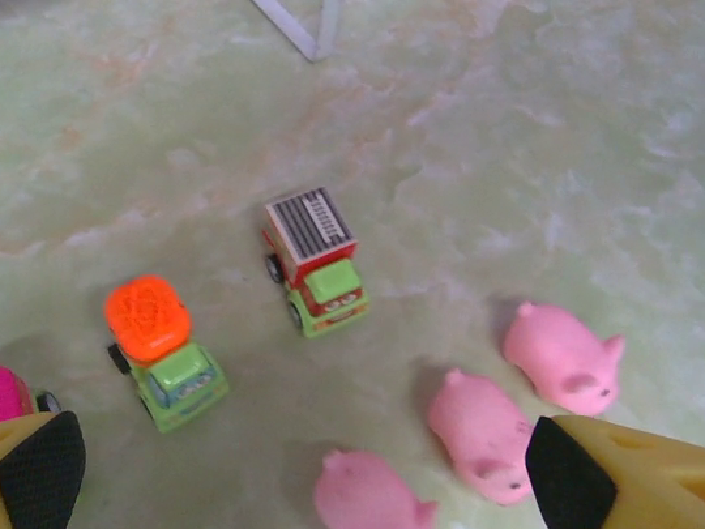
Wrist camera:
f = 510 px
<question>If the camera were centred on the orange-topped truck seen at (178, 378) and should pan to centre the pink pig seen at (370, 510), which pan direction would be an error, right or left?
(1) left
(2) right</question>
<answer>(1)</answer>
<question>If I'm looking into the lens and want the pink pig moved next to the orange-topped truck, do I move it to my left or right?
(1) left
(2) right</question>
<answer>(2)</answer>
